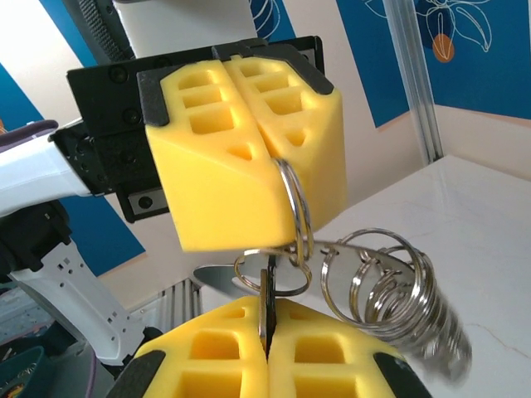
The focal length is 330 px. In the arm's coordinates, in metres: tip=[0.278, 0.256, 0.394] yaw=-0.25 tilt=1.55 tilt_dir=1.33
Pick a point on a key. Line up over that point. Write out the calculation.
Key: at (265, 300)
Where the gripper would land: (268, 315)
Error right in the image ≈ 0.005 m
Error up in the image ≈ -0.008 m, after correcting for the viewing angle (in raw pixels, the point is above the landing spot)
Image right, in the arm's axes = (cos(yaw), sin(yaw)) = (cos(-0.25), sin(-0.25)) = (0.969, -0.247)
Image up, in the arm's axes = (-sin(yaw), cos(yaw)) = (0.247, 0.969)
Move = error right × image right + error up × image up = 0.005 × (0.969, -0.247) + (-0.008) × (0.247, 0.969) = (0.003, -0.009) m
Target = tip + move = (0.278, 0.256) + (0.003, -0.009) = (0.281, 0.247) m
Distance to move = √(0.003² + (-0.009)²) = 0.009 m
Lined up already (within 0.02 m)? 0.009 < 0.02, so yes
